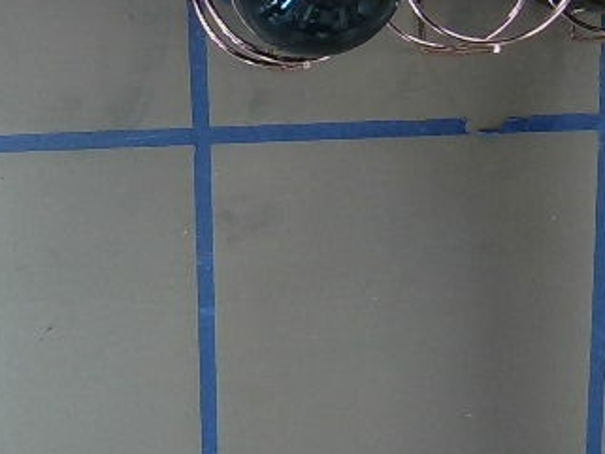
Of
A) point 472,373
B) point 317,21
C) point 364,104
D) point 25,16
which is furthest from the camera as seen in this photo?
point 472,373

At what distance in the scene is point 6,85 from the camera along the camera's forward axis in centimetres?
47.7

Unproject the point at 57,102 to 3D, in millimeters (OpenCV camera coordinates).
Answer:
(-139, -71, 483)

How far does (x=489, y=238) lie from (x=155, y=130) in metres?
0.208

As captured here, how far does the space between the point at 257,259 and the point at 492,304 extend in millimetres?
145

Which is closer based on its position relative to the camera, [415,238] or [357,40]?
[357,40]

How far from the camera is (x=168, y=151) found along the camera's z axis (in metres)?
0.497

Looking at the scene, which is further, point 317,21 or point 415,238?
point 415,238

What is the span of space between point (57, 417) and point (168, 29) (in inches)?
9.39

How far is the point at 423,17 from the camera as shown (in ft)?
1.627

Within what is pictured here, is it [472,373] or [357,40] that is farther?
[472,373]

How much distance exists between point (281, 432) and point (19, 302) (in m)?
0.176

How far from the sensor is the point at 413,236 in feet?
1.727

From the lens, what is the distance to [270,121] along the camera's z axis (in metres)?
0.503

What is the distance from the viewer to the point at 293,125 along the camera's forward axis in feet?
1.657

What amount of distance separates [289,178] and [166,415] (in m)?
0.161

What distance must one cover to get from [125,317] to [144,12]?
177 mm

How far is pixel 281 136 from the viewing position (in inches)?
19.89

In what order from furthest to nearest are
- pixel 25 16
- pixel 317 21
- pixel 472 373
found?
pixel 472 373, pixel 25 16, pixel 317 21

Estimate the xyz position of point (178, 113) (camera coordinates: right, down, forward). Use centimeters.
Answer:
(-7.1, -6.5, 49.4)

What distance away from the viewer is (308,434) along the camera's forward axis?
53.6cm

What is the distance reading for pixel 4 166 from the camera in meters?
0.484

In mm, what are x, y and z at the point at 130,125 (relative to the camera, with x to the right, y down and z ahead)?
(-98, -58, 491)
